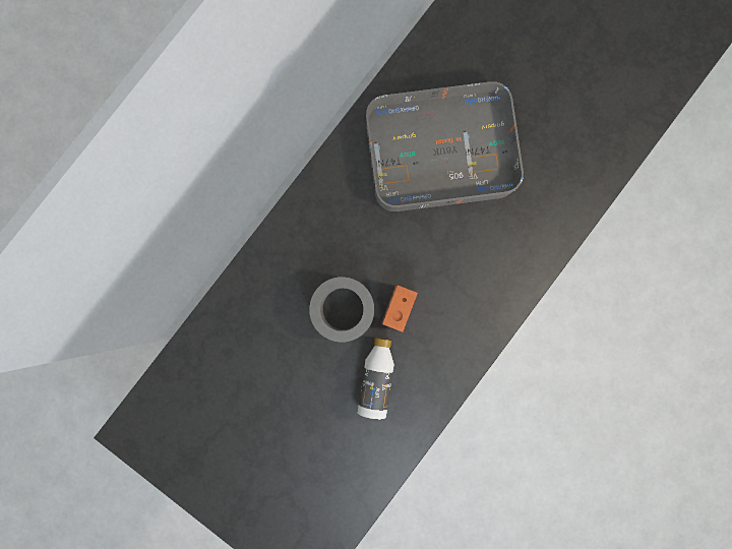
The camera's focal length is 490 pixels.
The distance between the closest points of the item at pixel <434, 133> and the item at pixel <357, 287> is 144 mm.
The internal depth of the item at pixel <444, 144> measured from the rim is 39 mm.
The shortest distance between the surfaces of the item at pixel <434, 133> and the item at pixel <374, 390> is 235 mm.
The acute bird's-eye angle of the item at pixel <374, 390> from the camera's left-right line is 81 deg.
